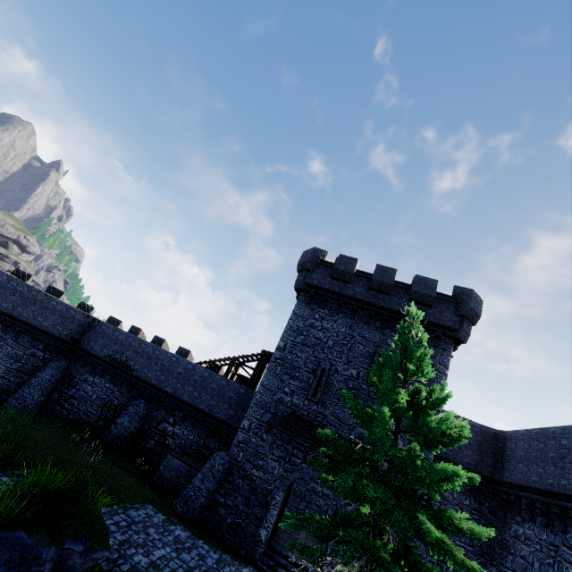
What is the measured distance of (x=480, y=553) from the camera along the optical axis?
14.5m

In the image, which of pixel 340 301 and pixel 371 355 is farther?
pixel 340 301

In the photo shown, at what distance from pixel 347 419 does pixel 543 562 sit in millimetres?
8947

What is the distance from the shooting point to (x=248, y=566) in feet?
40.0

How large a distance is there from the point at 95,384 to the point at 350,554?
23.2 m

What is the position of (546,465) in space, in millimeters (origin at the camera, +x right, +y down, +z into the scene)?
(11095, 7631, 12180)

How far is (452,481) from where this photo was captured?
6.36 m

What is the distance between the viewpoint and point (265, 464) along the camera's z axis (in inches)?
595

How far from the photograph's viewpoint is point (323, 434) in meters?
8.77

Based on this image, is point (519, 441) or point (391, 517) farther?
point (519, 441)

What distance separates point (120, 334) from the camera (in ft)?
77.4

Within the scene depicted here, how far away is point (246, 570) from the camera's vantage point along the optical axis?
11758 mm

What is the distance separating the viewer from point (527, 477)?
13039mm

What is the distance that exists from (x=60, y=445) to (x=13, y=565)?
38.9 feet

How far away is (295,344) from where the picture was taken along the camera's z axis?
18047mm

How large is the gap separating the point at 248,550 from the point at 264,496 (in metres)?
2.15

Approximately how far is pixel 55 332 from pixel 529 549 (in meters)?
32.0

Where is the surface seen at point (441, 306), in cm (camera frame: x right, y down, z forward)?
(951, 123, 1753)

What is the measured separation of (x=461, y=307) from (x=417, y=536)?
1322 cm

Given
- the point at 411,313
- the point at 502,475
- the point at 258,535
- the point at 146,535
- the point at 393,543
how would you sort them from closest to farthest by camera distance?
the point at 393,543, the point at 411,313, the point at 146,535, the point at 258,535, the point at 502,475

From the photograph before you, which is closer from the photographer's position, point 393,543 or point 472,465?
point 393,543

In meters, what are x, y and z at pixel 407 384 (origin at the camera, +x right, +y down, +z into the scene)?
(6.86, 5.55, 16.08)

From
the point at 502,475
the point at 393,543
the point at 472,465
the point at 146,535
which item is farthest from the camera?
the point at 472,465
